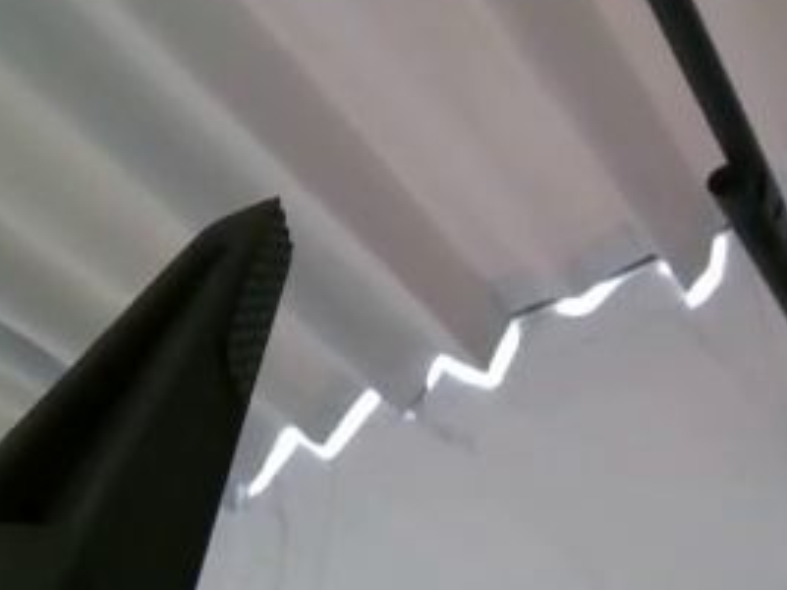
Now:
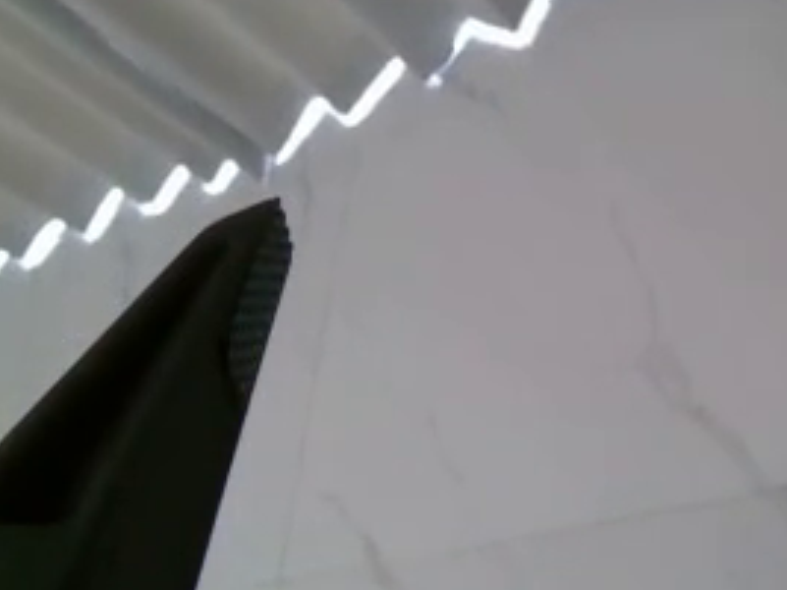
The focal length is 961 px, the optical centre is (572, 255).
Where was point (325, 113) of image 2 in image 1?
[299, 444]
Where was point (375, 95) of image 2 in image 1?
[351, 427]
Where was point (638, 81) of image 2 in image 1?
[603, 431]
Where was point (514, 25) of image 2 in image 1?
[484, 365]
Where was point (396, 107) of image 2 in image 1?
[371, 440]
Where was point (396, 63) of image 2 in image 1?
[370, 395]
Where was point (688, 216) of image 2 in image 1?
[659, 574]
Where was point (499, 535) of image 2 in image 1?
out of view
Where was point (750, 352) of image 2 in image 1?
out of view
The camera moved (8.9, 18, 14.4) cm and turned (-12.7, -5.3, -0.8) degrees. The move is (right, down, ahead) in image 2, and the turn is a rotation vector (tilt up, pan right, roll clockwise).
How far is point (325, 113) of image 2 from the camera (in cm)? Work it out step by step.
In image 1: (299, 444)
Lens distortion: small
With the camera's turn undone = (299, 444) rotated by (12.7, 5.3, 0.8) degrees = (396, 224)
Shift in y = 224 - 113 = 111 px
Pixels from centre = 224 - 255 = -31 px
Depth = (focal length * move down - pixels from centre * move ahead) / shift = (961 * 18 - (-31) * 14.4) / 111 = (17298 - (-446.4)) / 111 = 17744.4 / 111 = 159.9 cm
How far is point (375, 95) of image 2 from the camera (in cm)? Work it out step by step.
In image 1: (351, 427)
Lens distortion: small
With the camera's turn undone = (351, 427) rotated by (12.7, 5.3, 0.8) degrees = (445, 209)
Shift in y = 209 - 95 = 114 px
Pixels from centre = 209 - 255 = -46 px
Depth = (focal length * move down - pixels from centre * move ahead) / shift = (961 * 18 - (-46) * 14.4) / 114 = (17298 - (-662.4)) / 114 = 17960.4 / 114 = 157.5 cm
